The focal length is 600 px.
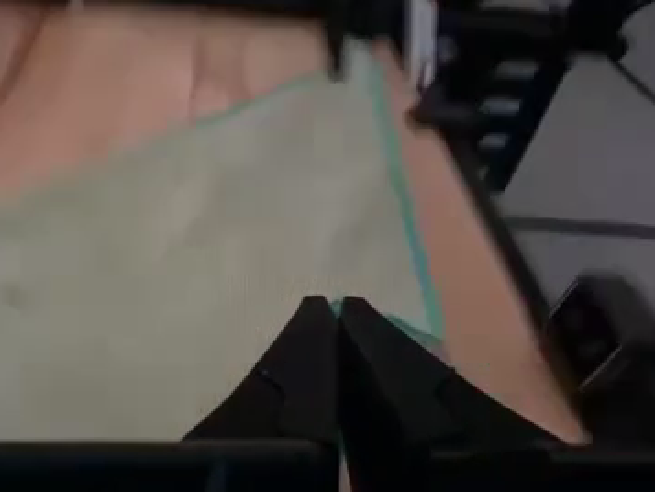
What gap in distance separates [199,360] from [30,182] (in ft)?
0.58

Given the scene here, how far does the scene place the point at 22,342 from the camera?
0.28m

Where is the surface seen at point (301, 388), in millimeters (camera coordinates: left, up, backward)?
(3, -17, -71)

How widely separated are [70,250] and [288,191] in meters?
0.15

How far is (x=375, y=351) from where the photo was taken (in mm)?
83

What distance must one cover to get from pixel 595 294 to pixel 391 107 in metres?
0.29

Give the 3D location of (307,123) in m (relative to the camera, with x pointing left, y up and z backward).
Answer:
(0.018, 0.102, -0.493)

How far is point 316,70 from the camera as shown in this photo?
572 millimetres

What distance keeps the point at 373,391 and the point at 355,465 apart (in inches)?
0.76

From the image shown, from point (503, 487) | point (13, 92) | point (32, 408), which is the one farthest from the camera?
point (13, 92)

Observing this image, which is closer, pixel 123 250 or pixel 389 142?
pixel 123 250

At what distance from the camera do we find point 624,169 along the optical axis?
2.07 meters

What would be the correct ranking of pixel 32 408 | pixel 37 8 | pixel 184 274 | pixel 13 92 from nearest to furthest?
pixel 32 408, pixel 184 274, pixel 13 92, pixel 37 8

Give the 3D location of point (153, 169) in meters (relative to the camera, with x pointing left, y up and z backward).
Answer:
(0.122, 0.053, -0.405)

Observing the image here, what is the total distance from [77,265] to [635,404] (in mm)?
295

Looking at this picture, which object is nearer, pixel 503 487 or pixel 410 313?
pixel 503 487

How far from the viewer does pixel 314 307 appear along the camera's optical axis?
10.0 cm

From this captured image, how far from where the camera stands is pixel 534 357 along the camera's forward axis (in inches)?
13.54

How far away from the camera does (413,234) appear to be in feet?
1.34

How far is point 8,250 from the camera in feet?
1.06

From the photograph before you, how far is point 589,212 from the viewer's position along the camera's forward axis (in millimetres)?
1845

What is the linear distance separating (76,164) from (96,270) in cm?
10.6
